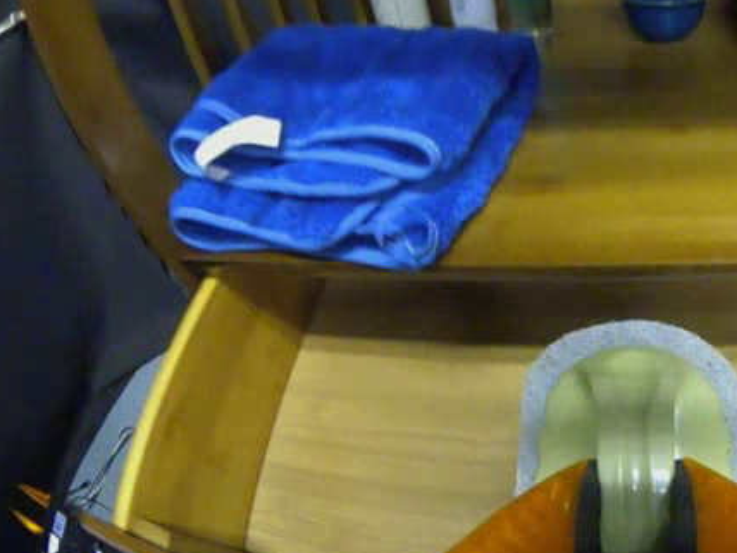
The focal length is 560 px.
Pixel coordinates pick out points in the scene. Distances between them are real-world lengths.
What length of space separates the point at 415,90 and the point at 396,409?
0.698 ft

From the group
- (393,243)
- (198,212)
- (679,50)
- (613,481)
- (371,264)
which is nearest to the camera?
(613,481)

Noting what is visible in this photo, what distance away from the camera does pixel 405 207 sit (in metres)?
0.25

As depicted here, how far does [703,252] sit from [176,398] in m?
0.29

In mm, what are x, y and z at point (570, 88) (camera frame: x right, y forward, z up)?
(126, 339, 144)

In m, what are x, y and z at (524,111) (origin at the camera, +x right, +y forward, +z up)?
(0.088, 0.314, 0.113)

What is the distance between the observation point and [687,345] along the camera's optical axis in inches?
6.20

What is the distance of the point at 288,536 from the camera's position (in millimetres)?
321

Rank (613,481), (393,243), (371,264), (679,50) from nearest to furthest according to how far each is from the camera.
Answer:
(613,481) → (393,243) → (371,264) → (679,50)

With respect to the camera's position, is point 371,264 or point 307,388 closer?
point 371,264

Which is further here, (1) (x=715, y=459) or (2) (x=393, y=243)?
(2) (x=393, y=243)

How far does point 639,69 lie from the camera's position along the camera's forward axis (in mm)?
331

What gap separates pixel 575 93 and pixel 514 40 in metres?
0.07

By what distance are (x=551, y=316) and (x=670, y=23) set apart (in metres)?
0.26

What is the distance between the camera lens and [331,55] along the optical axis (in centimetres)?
32.2

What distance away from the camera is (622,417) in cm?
14.0

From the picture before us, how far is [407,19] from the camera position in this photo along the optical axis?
1.341ft

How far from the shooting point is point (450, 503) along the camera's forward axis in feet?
0.96

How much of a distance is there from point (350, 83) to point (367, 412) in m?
0.22

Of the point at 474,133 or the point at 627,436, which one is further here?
the point at 474,133

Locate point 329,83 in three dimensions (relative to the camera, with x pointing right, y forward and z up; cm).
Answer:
(-3.0, 30.9, 12.1)

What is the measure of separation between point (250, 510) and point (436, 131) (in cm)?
28.8

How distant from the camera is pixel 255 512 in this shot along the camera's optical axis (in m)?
0.34
